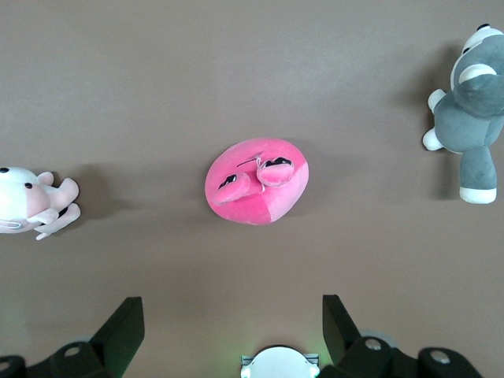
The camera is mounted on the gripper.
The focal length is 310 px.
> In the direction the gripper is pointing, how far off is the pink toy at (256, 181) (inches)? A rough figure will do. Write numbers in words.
twelve inches
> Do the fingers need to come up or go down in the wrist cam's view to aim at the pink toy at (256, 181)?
up
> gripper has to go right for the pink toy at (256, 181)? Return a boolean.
true
